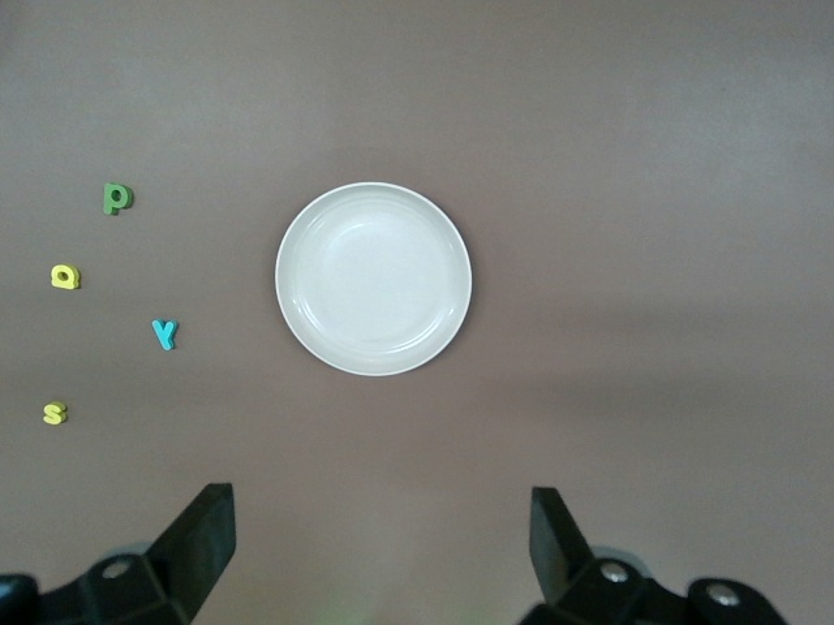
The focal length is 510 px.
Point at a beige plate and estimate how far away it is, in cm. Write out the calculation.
Position in the image: (374, 276)
Opposite edges: (275, 279), (472, 279)
Span in pixels = 472 - 275 = 197 px
True span ≈ 19.9 cm
Distance from the camera = focal length * true span / span in pixels = 510 * 19.9 / 197 = 51.5 cm
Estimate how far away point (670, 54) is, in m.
0.475
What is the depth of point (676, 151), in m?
0.496
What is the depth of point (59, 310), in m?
0.551
